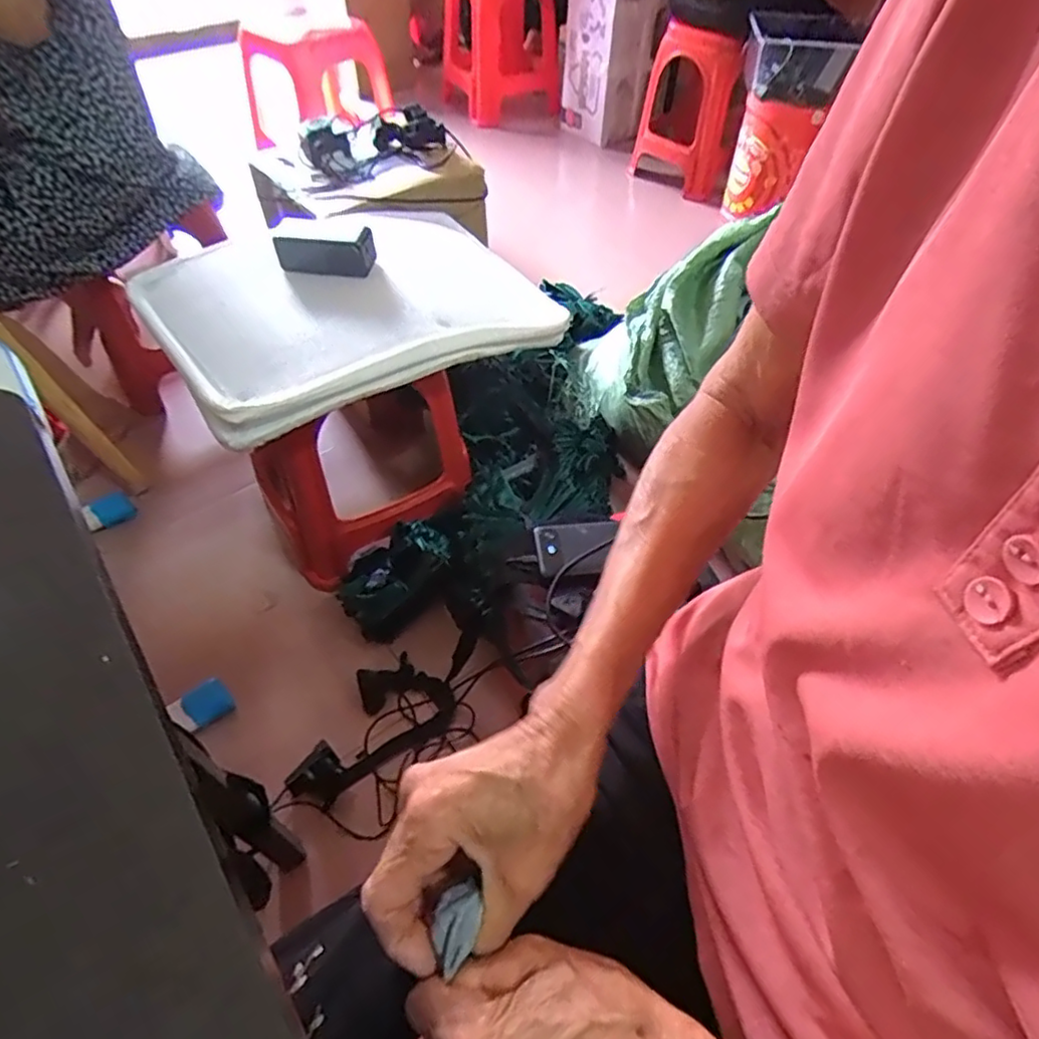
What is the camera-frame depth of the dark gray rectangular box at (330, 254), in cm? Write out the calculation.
Edges: (277, 259), (376, 250)
Physical size across the view ≈ 14.0 cm
Apparent size = sqrt((376 - 277)^2 + (259 - 250)^2) = 99 px
Focal length ≈ 640 px
Distance from the camera = focal length * physical size / apparent size = 640 * 14.0 / 99 = 90.5 cm
